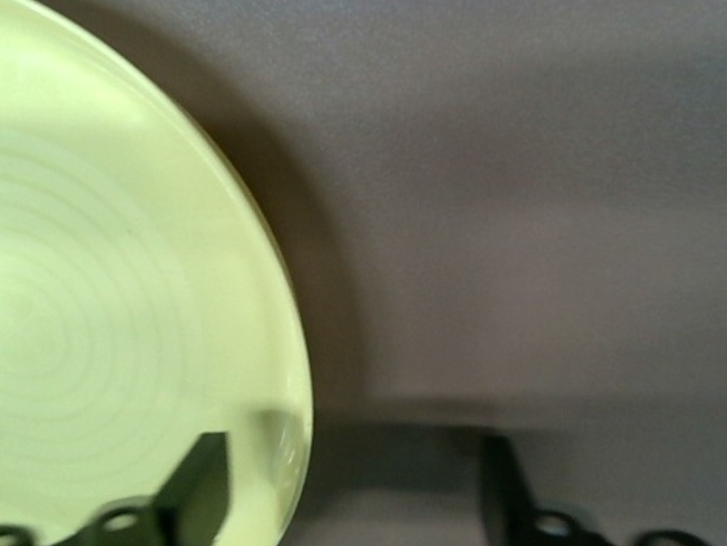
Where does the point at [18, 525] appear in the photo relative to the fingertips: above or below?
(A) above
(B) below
(B) below
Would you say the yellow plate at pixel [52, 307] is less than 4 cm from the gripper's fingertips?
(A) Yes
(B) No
(B) No
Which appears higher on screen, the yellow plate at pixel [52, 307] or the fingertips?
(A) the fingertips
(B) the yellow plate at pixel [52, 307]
(B) the yellow plate at pixel [52, 307]
